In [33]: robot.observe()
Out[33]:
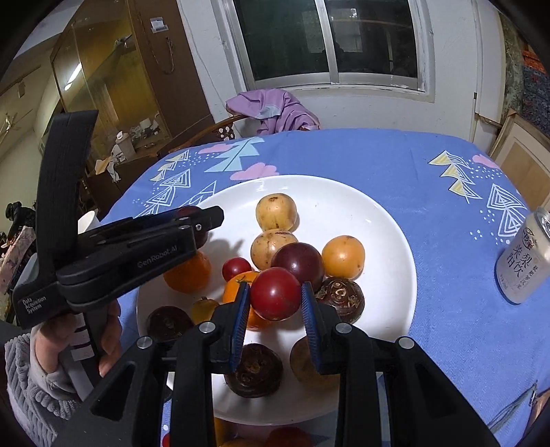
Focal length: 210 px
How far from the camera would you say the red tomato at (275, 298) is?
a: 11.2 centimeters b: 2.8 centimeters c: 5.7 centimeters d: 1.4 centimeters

a

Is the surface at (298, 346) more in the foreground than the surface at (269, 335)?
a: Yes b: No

a

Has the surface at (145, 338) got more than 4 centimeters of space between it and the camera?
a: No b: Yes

b

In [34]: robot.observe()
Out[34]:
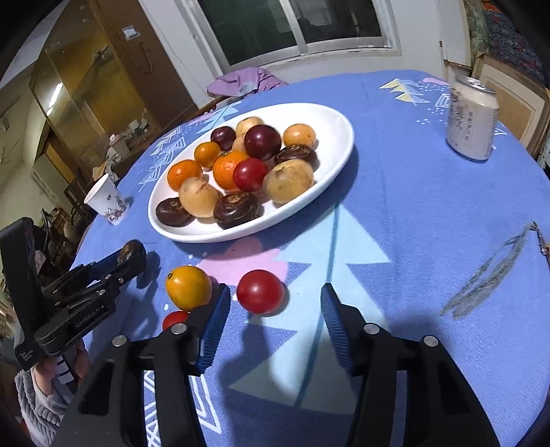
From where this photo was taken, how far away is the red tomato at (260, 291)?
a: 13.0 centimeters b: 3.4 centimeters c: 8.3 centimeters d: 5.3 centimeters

a

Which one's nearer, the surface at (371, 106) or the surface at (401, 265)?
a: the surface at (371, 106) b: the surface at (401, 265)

b

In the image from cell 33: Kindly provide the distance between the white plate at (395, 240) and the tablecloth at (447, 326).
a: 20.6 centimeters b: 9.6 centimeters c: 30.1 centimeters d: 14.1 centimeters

b

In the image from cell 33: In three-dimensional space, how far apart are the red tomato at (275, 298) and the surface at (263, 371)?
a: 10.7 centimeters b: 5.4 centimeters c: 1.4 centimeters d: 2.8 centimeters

b

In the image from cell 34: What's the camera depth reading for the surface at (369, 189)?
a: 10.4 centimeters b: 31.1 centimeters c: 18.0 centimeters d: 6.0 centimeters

c

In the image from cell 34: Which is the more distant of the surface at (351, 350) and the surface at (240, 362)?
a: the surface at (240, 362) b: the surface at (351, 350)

a

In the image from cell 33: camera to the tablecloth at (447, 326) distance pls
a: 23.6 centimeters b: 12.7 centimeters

b

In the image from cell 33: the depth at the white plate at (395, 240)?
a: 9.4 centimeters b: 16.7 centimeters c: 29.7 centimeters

b

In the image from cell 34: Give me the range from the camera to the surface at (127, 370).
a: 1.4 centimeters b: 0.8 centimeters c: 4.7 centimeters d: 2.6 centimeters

c

